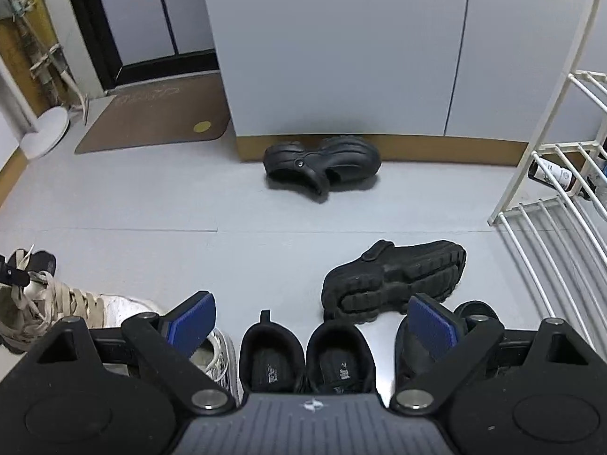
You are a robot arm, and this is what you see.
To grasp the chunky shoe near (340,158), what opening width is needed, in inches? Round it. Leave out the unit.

4

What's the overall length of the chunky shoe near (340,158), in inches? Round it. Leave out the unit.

10

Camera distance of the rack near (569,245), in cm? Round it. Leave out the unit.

64

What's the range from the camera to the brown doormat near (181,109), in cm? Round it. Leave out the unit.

106

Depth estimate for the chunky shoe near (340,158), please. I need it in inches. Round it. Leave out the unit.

29

